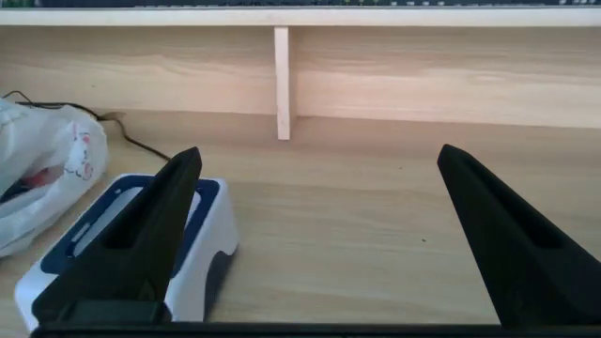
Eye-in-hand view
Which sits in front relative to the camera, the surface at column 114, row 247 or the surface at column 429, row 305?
The surface at column 114, row 247.
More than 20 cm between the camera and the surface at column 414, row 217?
Yes.
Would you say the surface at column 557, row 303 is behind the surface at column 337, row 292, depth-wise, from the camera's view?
No.
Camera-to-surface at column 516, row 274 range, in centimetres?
7.7 cm.
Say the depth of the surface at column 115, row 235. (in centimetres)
7.8 cm.
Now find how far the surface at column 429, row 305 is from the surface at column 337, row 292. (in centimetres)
7.6 cm.
